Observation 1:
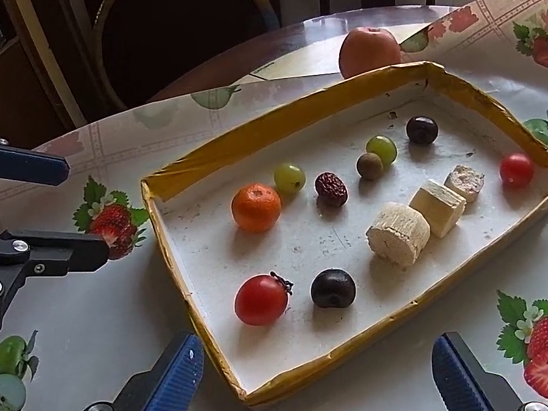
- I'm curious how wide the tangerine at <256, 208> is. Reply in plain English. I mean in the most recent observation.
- Roughly 3.5 cm.
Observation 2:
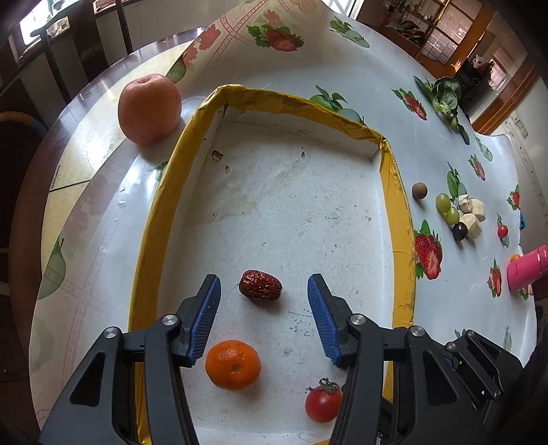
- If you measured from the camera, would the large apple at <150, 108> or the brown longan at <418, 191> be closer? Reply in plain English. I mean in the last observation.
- The large apple is in front.
